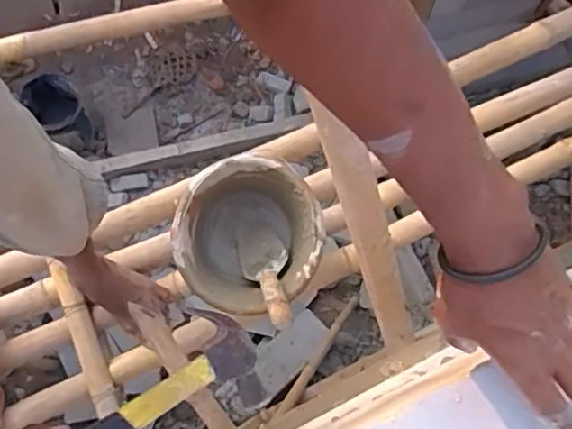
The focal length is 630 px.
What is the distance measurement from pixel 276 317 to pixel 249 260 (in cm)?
20.4

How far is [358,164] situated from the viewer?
81.3 cm

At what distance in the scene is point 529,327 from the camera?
0.390m

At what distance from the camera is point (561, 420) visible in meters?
0.396

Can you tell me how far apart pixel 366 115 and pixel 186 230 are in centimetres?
74.0

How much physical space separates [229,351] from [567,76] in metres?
1.133

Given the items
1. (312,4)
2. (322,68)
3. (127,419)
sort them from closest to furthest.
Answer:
1. (312,4)
2. (322,68)
3. (127,419)

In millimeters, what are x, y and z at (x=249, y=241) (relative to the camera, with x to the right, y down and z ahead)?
(-69, 53, 1210)

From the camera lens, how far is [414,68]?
1.120 ft

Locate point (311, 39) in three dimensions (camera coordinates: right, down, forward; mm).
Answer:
(13, -93, 333)

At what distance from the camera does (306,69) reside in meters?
0.352

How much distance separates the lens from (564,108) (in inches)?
53.39

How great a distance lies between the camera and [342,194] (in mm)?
879

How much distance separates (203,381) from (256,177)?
659mm

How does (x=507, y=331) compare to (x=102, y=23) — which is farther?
(x=102, y=23)

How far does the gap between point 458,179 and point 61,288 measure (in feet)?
3.383

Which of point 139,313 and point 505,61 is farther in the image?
point 505,61

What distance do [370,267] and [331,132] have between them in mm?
296

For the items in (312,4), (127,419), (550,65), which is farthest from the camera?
(550,65)

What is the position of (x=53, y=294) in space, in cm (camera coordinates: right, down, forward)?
(-45.7, 15.7, 123.9)

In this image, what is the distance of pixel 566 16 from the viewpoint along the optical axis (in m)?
1.361

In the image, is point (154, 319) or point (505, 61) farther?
point (505, 61)

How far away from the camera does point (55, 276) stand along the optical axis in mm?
1217
